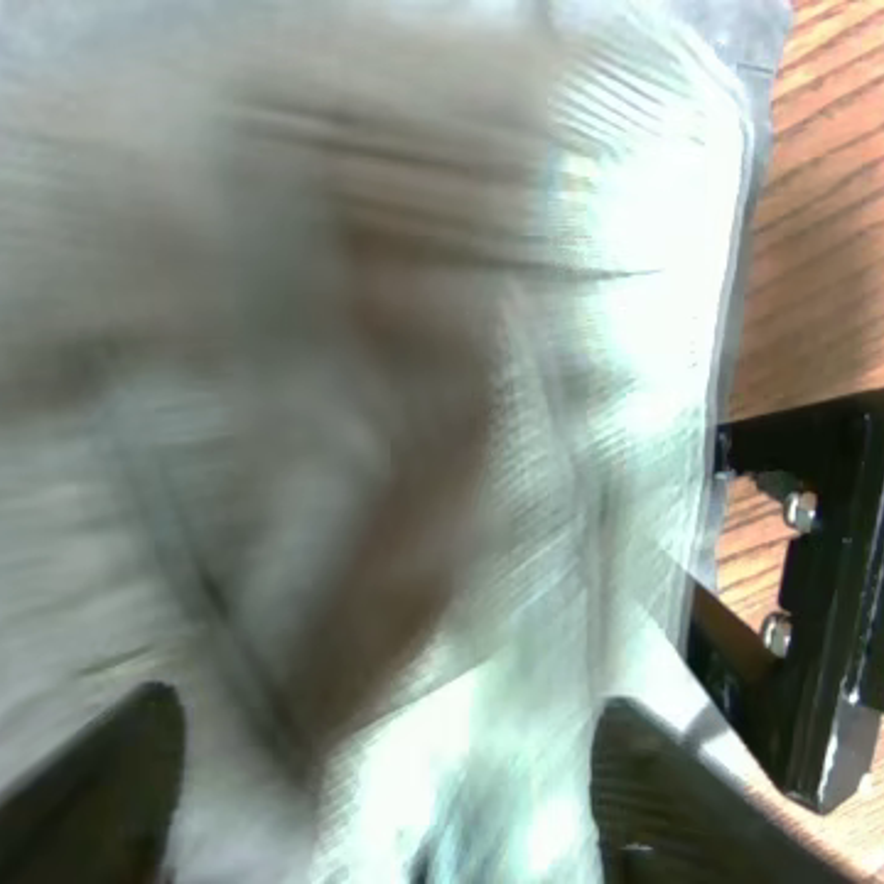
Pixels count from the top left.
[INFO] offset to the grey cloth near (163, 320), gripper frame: left 5.7 centimetres, up 1.2 centimetres and forward 12.2 centimetres
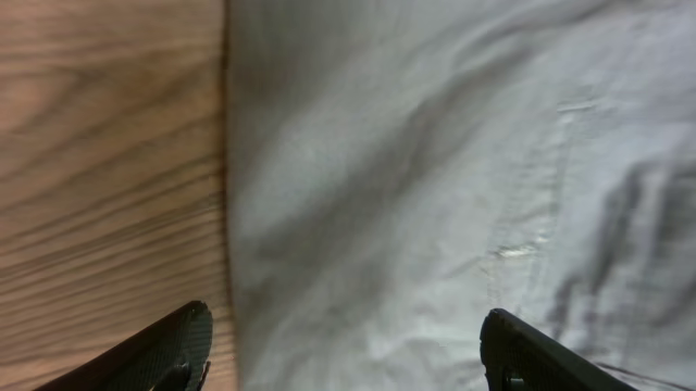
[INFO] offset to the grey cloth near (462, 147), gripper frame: right 5.7 centimetres, up 1.6 centimetres and forward 10.0 centimetres
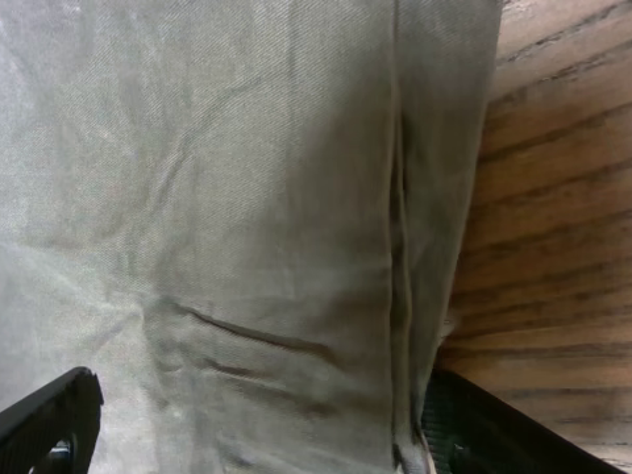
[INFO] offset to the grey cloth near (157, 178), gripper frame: left 2.7 centimetres, up 3.9 centimetres and forward 3.3 centimetres
